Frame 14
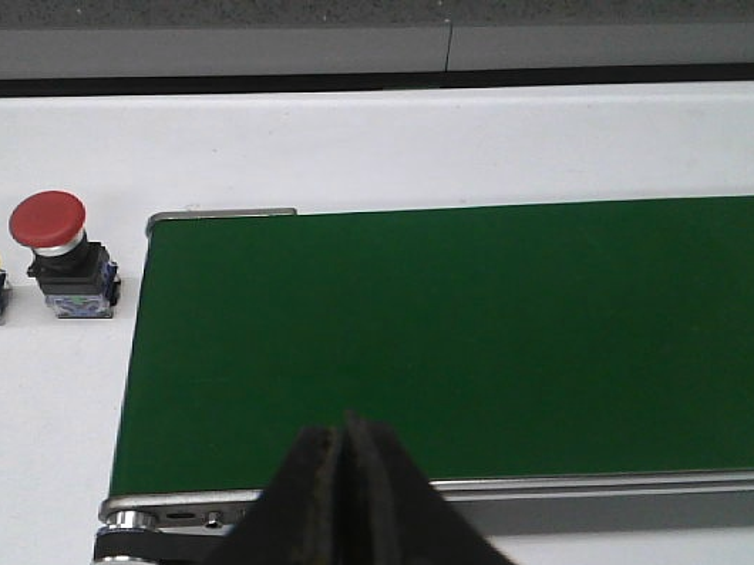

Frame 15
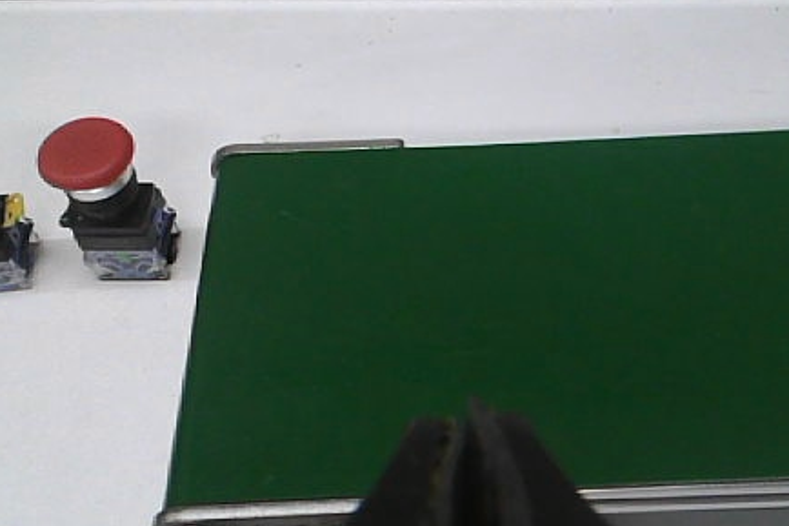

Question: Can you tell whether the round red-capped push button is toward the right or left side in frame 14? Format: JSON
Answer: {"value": "left"}

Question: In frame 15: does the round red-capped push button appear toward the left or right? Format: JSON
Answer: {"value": "left"}

